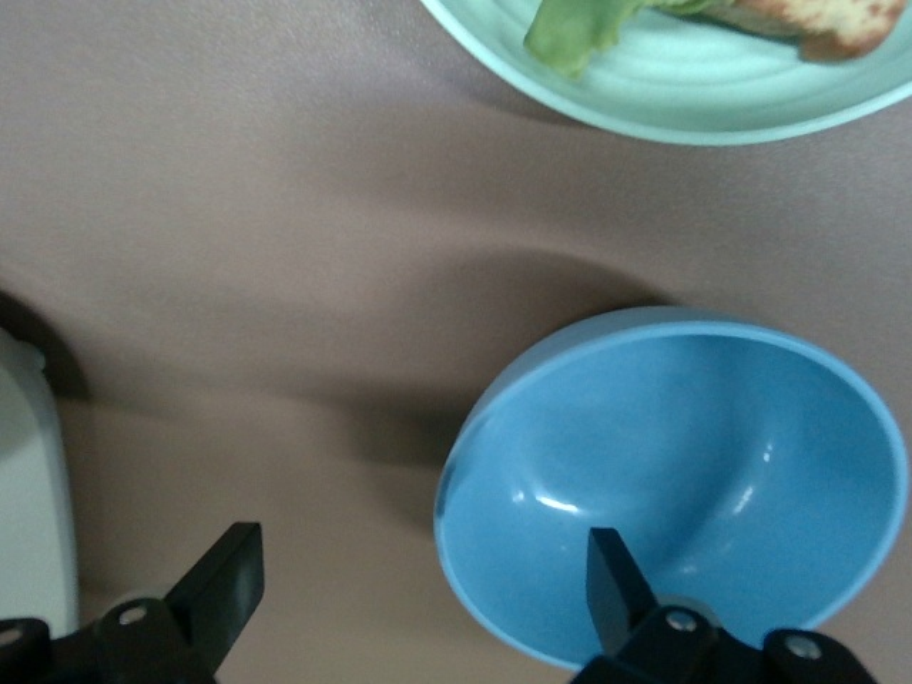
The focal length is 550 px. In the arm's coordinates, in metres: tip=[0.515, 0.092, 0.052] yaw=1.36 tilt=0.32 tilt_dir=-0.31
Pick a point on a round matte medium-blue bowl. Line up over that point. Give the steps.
Round matte medium-blue bowl: pixel (743, 459)
Going straight down, the gripper lands at: (438, 444)
Error right in the picture: about 0.115 m
Error up in the picture: about 0.000 m
Picture right, in the arm's axes = (cos(yaw), sin(yaw)) = (cos(1.36), sin(1.36)) = (0.209, 0.978)
Picture up, in the arm's axes = (-sin(yaw), cos(yaw)) = (-0.978, 0.209)
Move = error right * picture right + error up * picture up = 0.115 * (0.209, 0.978) + 0.000 * (-0.978, 0.209) = (0.024, 0.112) m
Target = tip + move = (0.515, 0.092) + (0.024, 0.112) = (0.539, 0.204) m
Distance to move = sqrt(0.024^2 + 0.112^2) = 0.115 m
Already lined up (within 0.02 m)? 0.115 >= 0.02, so no
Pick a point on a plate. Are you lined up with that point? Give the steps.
Plate: pixel (686, 81)
Going straight down, the gripper lands at: (438, 444)
Error right in the picture: about 0.074 m
Error up in the picture: about 0.128 m
Picture right, in the arm's axes = (cos(yaw), sin(yaw)) = (cos(1.36), sin(1.36)) = (0.209, 0.978)
Picture up, in the arm's axes = (-sin(yaw), cos(yaw)) = (-0.978, 0.209)
Move = error right * picture right + error up * picture up = 0.074 * (0.209, 0.978) + 0.128 * (-0.978, 0.209) = (-0.110, 0.099) m
Target = tip + move = (0.515, 0.092) + (-0.110, 0.099) = (0.405, 0.191) m
Distance to move = sqrt((-0.110)^2 + 0.099^2) = 0.148 m
Lined up (within 0.02 m)? 0.148 >= 0.02, so no
